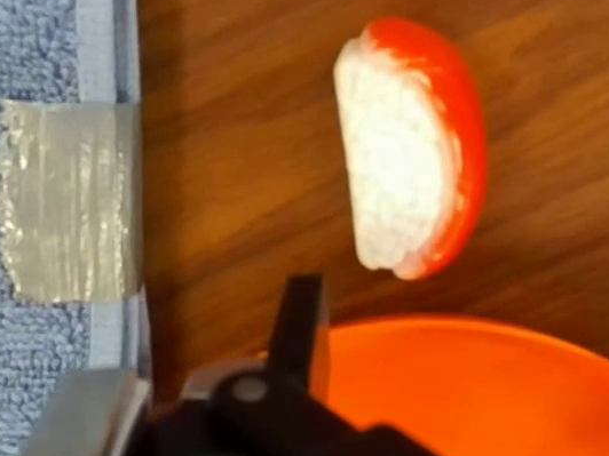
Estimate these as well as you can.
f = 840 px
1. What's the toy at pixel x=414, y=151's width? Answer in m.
Maybe 0.031 m.
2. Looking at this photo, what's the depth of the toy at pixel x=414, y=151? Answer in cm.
The depth is 17.7 cm.
